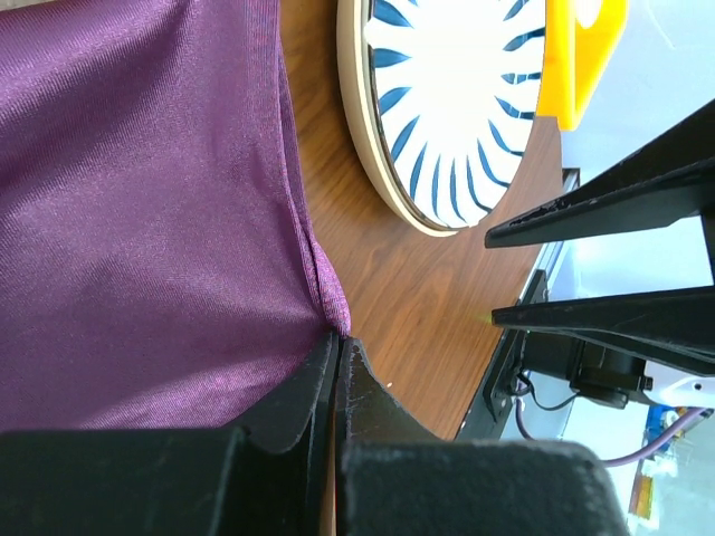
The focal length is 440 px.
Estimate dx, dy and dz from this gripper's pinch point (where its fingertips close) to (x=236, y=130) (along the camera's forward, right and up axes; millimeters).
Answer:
(4, -37, 74)

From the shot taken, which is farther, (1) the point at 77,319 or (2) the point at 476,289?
(2) the point at 476,289

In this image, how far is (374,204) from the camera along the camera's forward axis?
25.9 cm

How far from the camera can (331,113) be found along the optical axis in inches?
8.50

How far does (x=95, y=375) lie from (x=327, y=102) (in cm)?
15.4

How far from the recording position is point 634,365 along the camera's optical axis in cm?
43.0

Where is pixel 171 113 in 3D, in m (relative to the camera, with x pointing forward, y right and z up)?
(0.135, -0.060, 0.049)

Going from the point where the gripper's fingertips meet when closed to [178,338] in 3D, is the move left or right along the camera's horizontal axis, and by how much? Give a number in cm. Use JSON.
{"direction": "left", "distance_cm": 5.5}

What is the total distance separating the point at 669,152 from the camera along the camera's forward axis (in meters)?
0.12

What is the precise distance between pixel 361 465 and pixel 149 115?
132 millimetres

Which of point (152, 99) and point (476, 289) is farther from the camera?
point (476, 289)

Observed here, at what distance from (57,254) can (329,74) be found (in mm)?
146

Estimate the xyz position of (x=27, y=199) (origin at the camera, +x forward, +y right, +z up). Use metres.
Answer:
(0.109, -0.085, 0.018)

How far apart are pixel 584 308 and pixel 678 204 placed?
4.2 centimetres

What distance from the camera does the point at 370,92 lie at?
0.19 metres

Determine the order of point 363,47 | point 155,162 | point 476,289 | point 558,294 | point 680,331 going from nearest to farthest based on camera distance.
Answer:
point 680,331
point 155,162
point 363,47
point 476,289
point 558,294

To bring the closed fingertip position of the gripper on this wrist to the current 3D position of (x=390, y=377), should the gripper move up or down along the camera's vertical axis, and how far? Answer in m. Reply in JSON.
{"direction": "down", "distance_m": 0.051}

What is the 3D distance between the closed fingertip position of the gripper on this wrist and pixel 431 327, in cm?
21.1

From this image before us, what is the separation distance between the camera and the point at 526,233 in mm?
156

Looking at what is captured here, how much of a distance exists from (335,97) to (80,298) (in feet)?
0.48

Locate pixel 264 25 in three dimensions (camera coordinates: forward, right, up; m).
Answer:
(0.147, -0.034, 0.084)

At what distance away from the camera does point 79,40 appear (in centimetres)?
10.7

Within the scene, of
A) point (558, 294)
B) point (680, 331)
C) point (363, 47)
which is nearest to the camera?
point (680, 331)

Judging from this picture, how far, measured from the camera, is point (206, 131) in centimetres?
14.5

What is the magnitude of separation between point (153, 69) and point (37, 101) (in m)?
0.03

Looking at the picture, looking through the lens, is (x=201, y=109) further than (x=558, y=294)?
No

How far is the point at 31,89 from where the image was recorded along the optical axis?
0.333ft
